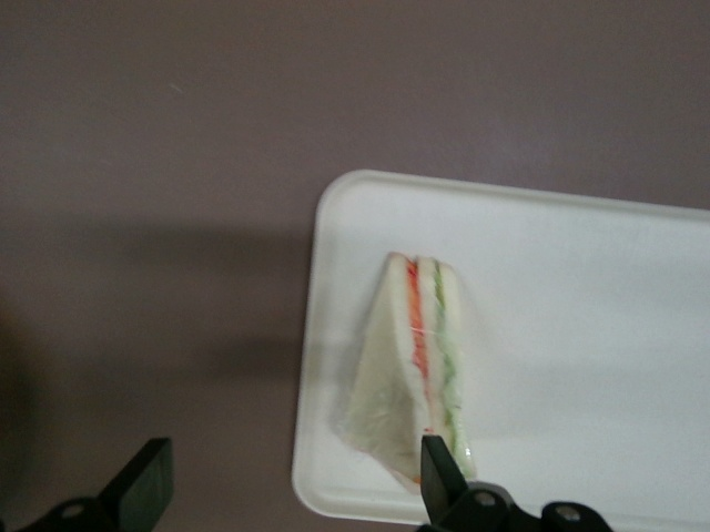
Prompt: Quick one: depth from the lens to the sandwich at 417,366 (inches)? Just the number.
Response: 10.3

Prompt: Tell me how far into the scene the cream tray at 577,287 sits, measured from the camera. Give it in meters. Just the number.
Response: 0.321

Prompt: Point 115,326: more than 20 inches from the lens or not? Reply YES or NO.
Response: NO

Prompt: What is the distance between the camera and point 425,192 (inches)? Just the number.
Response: 12.2

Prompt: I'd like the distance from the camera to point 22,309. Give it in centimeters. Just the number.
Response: 32.2

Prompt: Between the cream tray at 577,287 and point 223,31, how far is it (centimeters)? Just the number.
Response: 31.4

